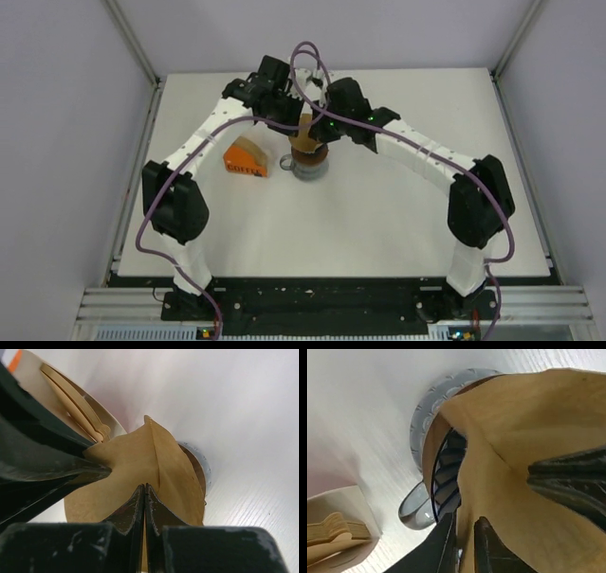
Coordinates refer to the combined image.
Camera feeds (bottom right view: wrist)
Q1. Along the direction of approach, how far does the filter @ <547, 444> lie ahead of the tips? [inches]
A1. 1.4 inches

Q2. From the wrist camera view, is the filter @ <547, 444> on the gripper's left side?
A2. no

